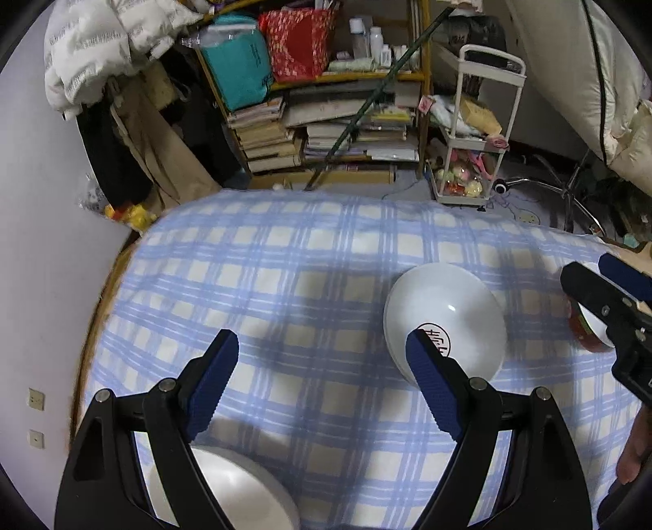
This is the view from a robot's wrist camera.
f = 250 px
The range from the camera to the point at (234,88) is 58.9 centimetres.
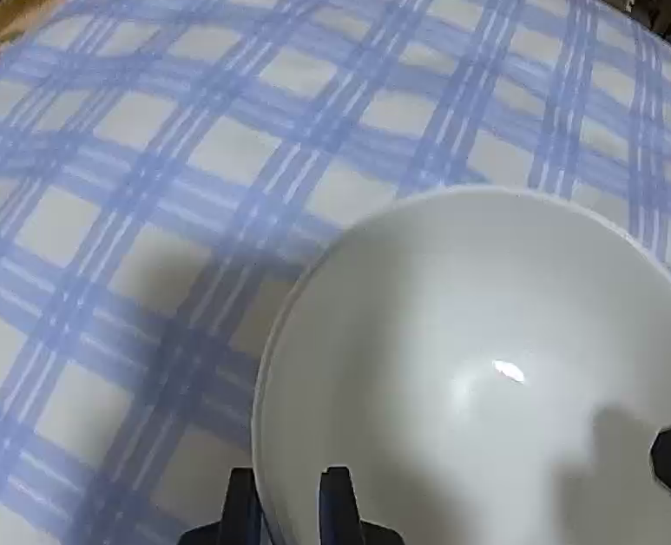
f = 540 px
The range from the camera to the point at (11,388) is 16.5 centimetres.
